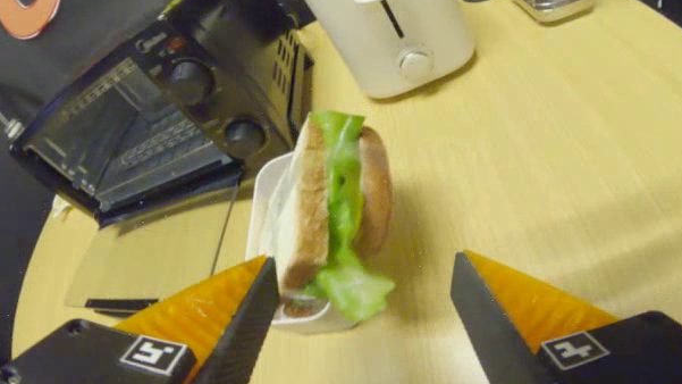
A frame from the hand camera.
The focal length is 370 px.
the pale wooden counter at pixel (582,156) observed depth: 200 mm.
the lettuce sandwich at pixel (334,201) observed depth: 166 mm.
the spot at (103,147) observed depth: 451 mm.
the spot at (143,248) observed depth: 387 mm.
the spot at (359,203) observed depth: 171 mm.
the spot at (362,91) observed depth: 331 mm.
